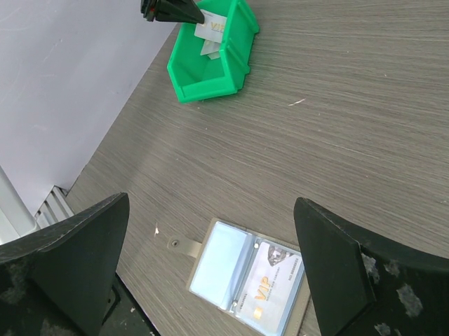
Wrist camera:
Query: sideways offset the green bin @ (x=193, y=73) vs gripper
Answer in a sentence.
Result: The left-right offset of the green bin @ (x=193, y=73) with respect to the end effector is 37 mm to the left.
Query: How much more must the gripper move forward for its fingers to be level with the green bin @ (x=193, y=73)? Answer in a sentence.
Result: Along the tool axis, the green bin @ (x=193, y=73) sits beyond the tool tip by 406 mm.
